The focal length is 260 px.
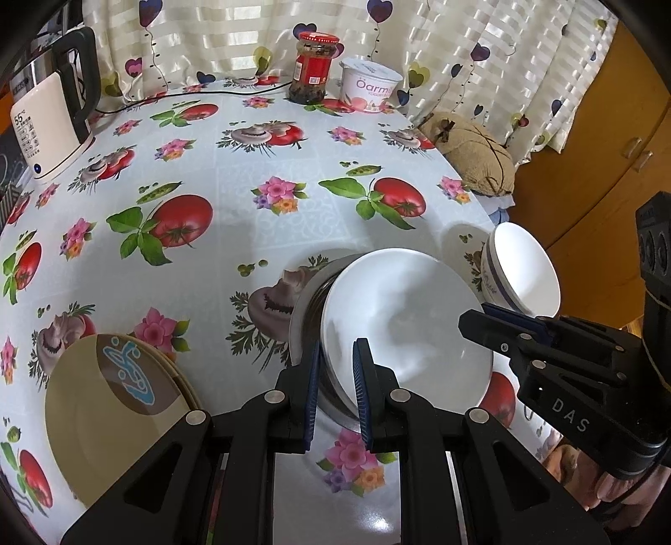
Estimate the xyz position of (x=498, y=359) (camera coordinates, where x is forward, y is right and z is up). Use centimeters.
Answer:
(21.5, 16.6, -7.9)

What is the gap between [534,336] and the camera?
0.111m

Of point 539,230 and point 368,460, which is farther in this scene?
point 539,230

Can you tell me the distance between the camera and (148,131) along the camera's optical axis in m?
0.270

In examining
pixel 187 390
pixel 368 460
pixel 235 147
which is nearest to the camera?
pixel 187 390

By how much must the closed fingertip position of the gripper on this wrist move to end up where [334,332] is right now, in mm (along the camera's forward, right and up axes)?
(1, 1, 9)

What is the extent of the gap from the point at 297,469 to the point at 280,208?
0.737 feet

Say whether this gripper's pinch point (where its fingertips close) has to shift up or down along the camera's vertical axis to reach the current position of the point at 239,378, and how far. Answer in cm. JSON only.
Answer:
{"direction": "down", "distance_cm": 3.3}

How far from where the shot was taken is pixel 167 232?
202 millimetres

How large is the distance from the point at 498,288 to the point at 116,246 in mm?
357

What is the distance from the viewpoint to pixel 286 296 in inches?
7.88

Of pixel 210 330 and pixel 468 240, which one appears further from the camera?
pixel 468 240

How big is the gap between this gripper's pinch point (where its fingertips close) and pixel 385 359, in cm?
5.1

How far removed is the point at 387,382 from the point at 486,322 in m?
0.083

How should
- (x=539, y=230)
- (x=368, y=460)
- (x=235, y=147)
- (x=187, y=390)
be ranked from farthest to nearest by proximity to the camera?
(x=539, y=230)
(x=235, y=147)
(x=368, y=460)
(x=187, y=390)

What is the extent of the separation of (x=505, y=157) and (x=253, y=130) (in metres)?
0.657

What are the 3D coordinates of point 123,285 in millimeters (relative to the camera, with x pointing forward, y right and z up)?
(169, -183, -3)

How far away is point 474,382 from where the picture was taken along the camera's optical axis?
0.136m

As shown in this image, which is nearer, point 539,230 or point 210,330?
point 210,330

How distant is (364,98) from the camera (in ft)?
1.200

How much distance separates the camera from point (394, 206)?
276mm

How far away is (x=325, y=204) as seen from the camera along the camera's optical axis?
255 mm

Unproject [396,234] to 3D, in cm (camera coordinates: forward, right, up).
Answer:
(25.6, 6.5, 4.9)

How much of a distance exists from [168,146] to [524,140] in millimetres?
941

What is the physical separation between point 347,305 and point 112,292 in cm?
20.1

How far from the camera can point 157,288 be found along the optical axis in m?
0.177

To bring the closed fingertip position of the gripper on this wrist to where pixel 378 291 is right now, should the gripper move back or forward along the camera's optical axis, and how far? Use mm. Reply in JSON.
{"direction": "forward", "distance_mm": 29}
